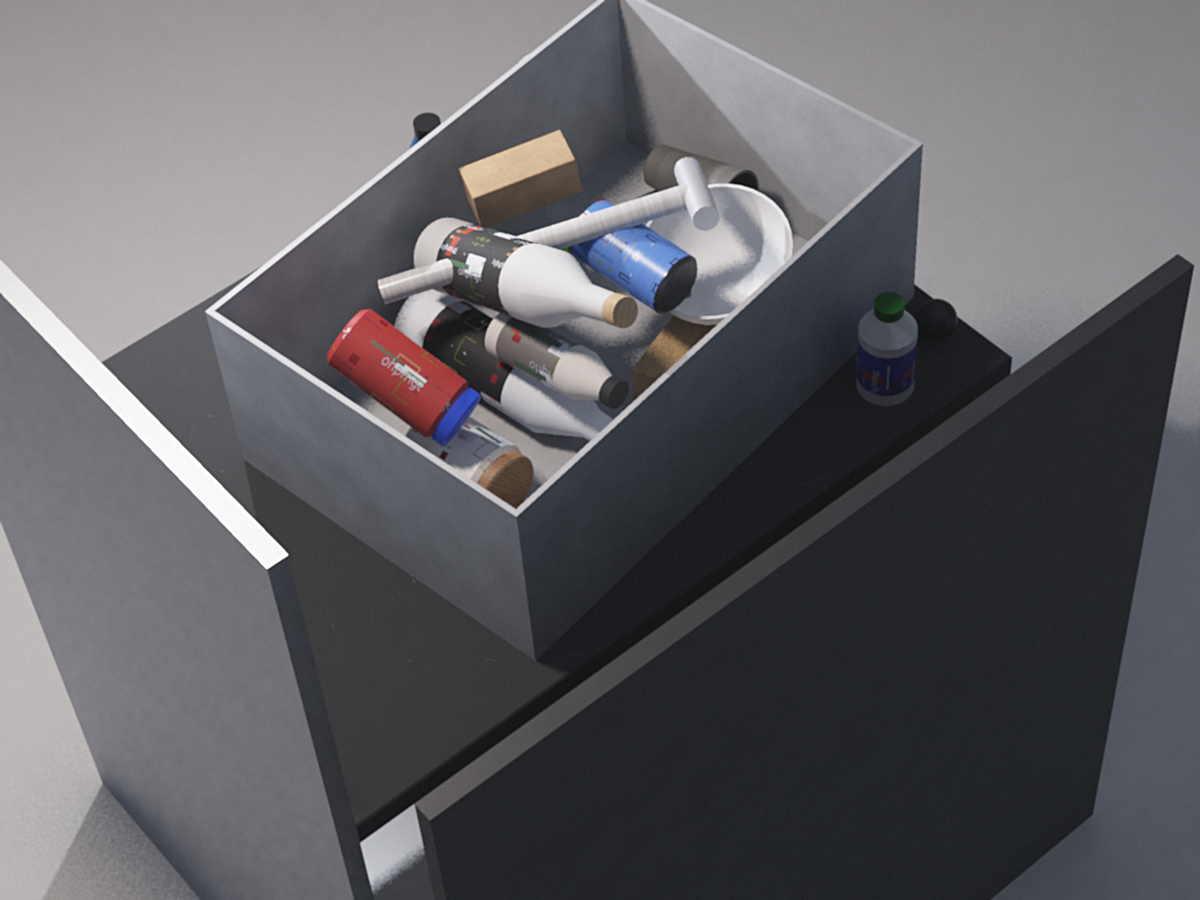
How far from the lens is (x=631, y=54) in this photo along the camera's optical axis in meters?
2.665

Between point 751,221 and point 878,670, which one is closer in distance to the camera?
point 878,670

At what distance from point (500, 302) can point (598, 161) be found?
16.51 inches

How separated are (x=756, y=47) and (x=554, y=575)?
5.918 ft

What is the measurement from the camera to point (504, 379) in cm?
246.9

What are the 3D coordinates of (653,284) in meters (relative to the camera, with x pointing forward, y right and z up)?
(2.413, 0.052, 0.162)

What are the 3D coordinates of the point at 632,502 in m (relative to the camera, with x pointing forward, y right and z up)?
(2.324, 0.031, -0.050)

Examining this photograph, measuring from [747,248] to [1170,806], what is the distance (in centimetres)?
93.2

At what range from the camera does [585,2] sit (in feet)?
13.059

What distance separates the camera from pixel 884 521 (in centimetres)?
212.6

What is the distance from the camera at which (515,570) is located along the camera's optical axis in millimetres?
2232

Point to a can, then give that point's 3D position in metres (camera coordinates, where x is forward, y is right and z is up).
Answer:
[639, 263], at (2.421, 0.039, 0.183)

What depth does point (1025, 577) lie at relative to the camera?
2.402 meters

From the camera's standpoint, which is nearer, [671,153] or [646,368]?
[646,368]

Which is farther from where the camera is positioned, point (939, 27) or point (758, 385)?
point (939, 27)

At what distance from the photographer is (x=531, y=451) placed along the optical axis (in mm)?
2491

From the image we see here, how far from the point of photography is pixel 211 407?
8.392 ft

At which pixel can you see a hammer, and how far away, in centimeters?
[585, 228], 243.1 centimeters

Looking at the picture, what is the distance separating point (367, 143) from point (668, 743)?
1888 millimetres
